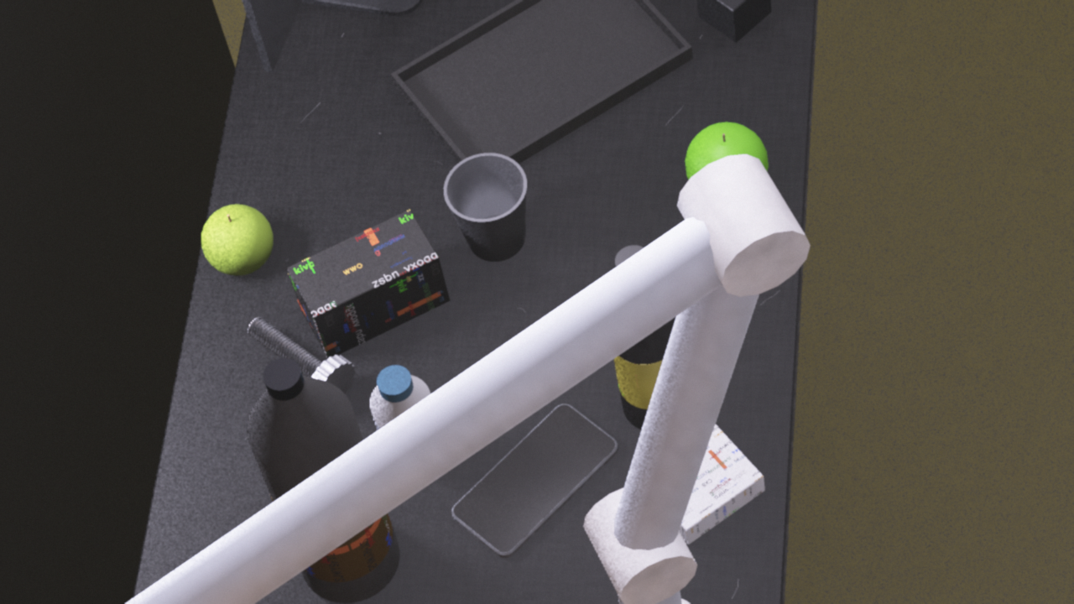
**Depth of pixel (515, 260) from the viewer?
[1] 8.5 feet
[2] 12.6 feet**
[1]

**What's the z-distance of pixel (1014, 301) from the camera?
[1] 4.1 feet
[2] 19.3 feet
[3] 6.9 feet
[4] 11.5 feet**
[4]

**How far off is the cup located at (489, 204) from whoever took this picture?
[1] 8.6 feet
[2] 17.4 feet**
[1]

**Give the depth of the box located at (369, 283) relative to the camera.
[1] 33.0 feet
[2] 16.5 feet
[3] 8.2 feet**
[3]

